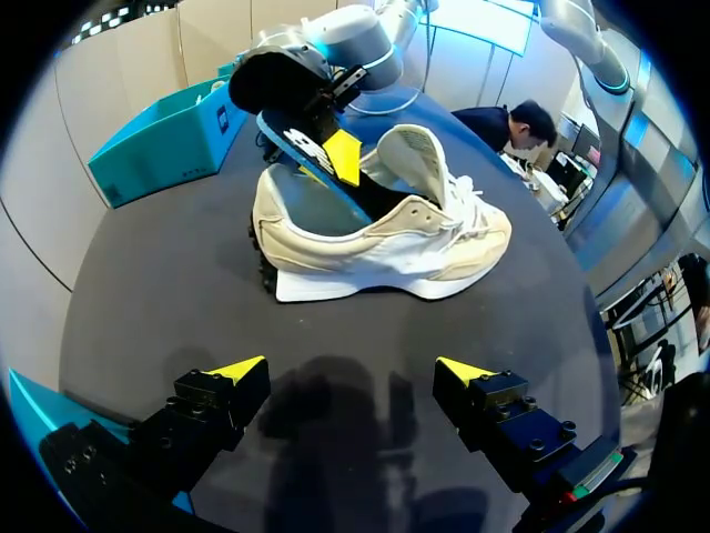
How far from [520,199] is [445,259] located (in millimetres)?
332

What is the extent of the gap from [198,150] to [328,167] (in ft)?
1.02

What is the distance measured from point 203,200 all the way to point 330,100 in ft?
0.85

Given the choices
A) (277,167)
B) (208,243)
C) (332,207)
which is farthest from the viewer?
(208,243)

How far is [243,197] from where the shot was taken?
30.9cm

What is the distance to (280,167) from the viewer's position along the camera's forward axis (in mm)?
164

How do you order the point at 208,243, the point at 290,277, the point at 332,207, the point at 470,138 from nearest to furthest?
1. the point at 332,207
2. the point at 290,277
3. the point at 208,243
4. the point at 470,138

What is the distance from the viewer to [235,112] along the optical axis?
0.40 m

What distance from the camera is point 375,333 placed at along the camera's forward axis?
0.22 meters

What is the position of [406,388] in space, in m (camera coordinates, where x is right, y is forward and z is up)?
(0.049, 0.190, -0.104)

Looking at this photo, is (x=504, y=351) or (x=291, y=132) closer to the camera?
(x=291, y=132)

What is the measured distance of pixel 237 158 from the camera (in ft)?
1.22

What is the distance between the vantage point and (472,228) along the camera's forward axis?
0.20 m

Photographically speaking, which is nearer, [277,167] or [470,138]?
[277,167]

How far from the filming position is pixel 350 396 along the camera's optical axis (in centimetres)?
18.4

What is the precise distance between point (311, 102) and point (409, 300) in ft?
0.71

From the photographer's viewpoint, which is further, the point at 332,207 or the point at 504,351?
the point at 504,351

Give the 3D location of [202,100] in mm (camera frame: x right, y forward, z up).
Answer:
(-237, 237, 271)

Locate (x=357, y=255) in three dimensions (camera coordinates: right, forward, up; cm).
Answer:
(0.4, 17.5, 1.2)

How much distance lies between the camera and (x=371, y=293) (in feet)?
0.79

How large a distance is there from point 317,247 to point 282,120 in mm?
100

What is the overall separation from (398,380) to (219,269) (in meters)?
0.23

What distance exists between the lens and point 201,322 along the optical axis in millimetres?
206
